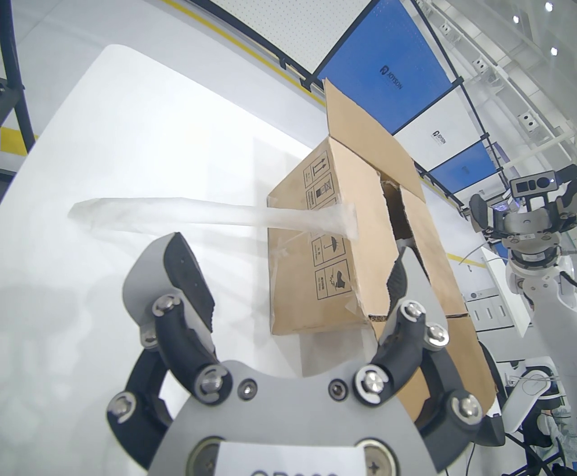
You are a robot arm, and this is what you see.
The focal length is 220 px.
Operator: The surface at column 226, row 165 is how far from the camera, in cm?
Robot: 37.0 cm.
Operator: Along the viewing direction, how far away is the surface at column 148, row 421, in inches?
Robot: That's 2.4 in.
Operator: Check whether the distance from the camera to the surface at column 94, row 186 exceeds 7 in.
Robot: Yes
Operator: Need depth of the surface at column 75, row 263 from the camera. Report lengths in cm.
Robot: I'd say 20.1 cm.
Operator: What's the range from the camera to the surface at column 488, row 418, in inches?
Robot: The camera is 49.1 in from the surface at column 488, row 418.
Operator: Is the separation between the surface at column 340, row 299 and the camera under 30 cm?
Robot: Yes
